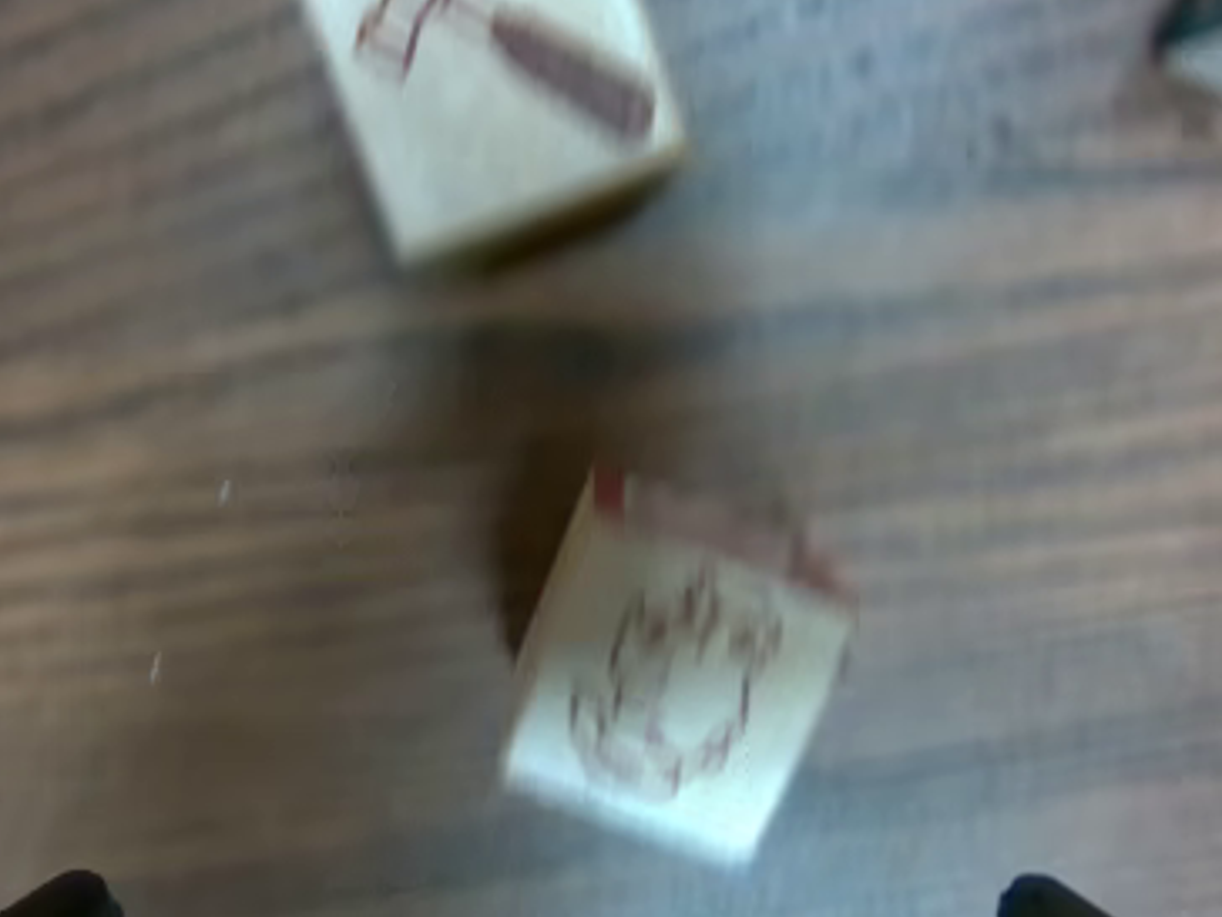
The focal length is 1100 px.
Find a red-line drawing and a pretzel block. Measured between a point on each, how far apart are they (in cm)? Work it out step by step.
Red-line drawing: pixel (555, 72), depth ≈ 9.8 cm
Pretzel block: pixel (488, 45), depth ≈ 9.8 cm
Offset in the image plane ≈ 0.6 cm
Depth offset = 9.8 - 9.8 = 0.0 cm
Straight-line distance = sqrt(offset in the image plane^2 + depth offset^2) = sqrt(0.6^2 + 0.0^2) = 0.6 cm
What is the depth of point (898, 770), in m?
0.144
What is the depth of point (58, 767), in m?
0.154
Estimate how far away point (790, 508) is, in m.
0.137
